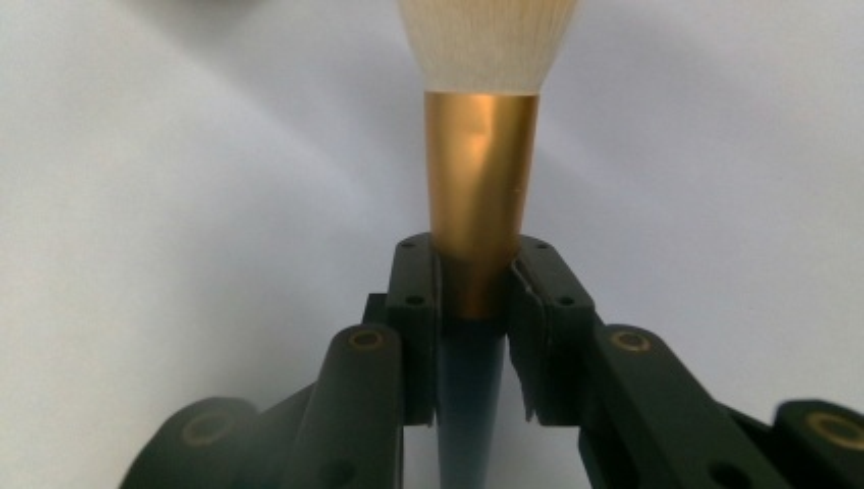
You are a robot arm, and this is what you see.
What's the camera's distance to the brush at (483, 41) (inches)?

2.5

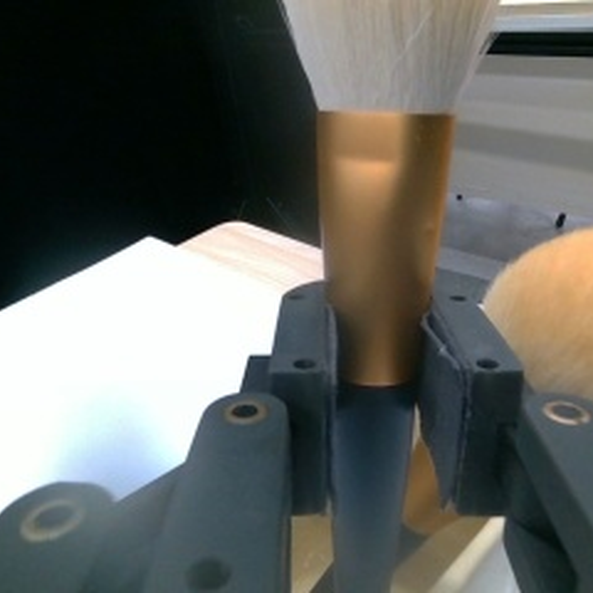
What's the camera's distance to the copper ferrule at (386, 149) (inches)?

2.7

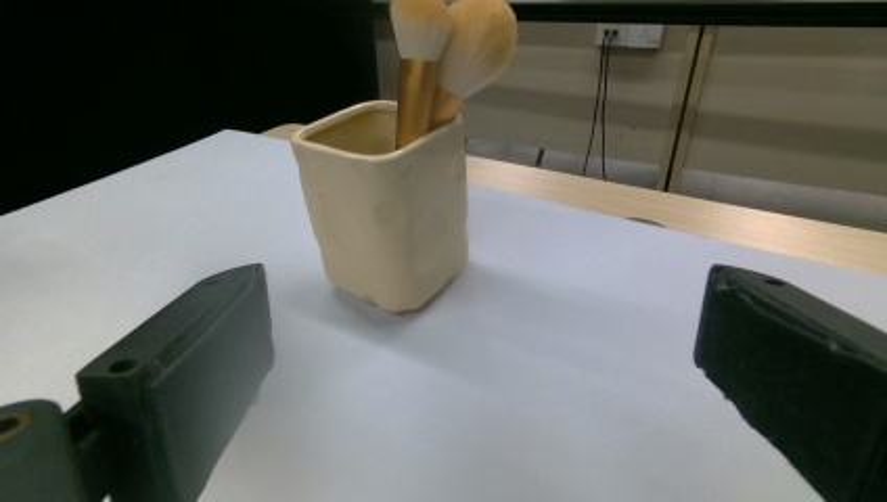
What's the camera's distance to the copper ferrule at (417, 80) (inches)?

9.2

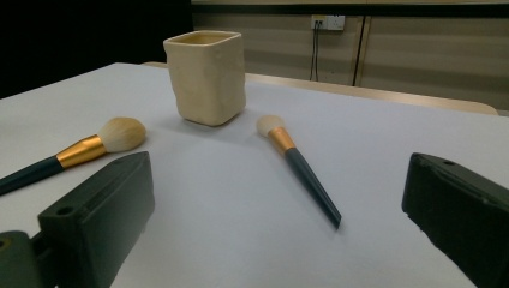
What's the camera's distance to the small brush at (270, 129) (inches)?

12.4

